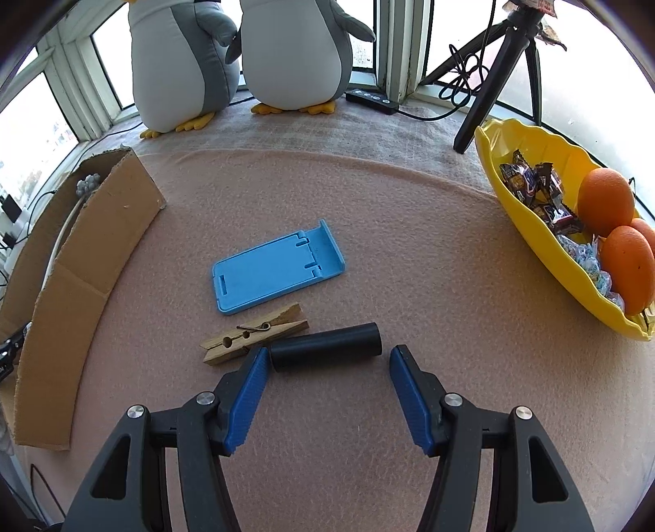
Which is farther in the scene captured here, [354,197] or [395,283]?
[354,197]

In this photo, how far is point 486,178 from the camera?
0.184m

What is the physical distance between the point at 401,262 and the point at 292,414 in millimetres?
104

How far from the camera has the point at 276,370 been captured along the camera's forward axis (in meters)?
0.115

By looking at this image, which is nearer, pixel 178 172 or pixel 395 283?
pixel 395 283

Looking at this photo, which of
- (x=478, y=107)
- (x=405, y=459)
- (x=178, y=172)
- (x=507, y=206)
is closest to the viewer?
(x=405, y=459)

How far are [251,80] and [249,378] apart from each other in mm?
305

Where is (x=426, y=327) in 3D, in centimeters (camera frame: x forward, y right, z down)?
(12.8, 5.3, 2.3)

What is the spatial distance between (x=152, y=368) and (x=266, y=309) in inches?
3.36

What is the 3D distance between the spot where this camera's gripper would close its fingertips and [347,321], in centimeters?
2.0

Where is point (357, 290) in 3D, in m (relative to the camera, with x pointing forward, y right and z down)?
(0.140, 0.016, 0.003)

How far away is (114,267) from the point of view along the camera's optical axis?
14.3 centimetres

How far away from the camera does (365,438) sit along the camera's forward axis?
10.5cm

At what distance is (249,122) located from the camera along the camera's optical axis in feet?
0.798

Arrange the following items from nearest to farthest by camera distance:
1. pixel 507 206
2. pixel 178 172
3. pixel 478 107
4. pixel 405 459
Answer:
pixel 405 459, pixel 507 206, pixel 478 107, pixel 178 172

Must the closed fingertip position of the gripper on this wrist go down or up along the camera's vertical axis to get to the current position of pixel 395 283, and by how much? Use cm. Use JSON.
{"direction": "up", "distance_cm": 3.7}

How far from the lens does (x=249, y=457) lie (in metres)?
0.102

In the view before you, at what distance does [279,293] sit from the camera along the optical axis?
0.139m

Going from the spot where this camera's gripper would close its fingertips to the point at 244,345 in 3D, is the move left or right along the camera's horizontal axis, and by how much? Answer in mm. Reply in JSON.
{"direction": "left", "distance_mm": 43}

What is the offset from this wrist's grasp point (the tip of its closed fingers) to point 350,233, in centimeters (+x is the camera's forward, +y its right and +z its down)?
(2.8, 1.3, -6.8)

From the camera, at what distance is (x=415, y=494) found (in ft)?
0.292

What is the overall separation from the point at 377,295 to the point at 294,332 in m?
0.049

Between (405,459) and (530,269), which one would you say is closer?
(405,459)

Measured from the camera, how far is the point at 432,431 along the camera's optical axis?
0.211 feet

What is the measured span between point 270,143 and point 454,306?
214mm

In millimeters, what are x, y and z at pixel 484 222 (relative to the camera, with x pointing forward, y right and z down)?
(158, 116, -47)

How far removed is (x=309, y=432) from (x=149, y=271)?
156 mm
